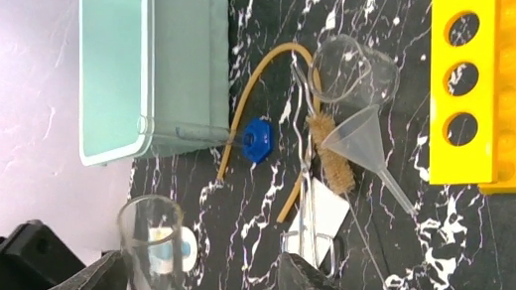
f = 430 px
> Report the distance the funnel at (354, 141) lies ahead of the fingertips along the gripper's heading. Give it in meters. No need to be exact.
0.22 meters
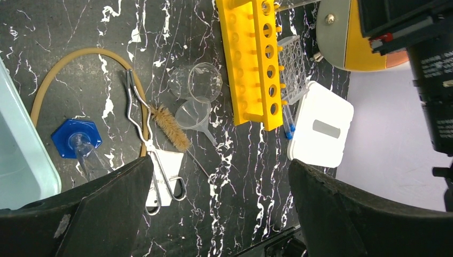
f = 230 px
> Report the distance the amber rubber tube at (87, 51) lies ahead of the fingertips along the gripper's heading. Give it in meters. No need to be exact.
0.18 meters
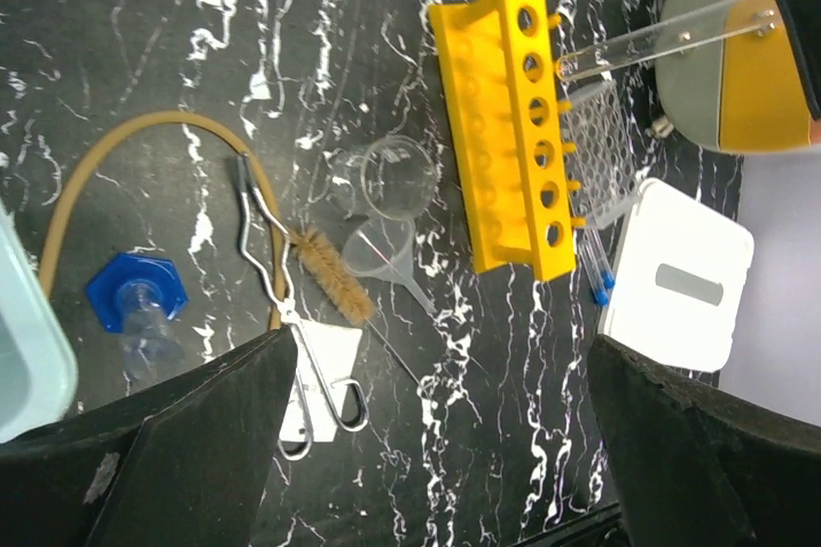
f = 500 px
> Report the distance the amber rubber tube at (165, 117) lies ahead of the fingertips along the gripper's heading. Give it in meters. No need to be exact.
0.20 meters
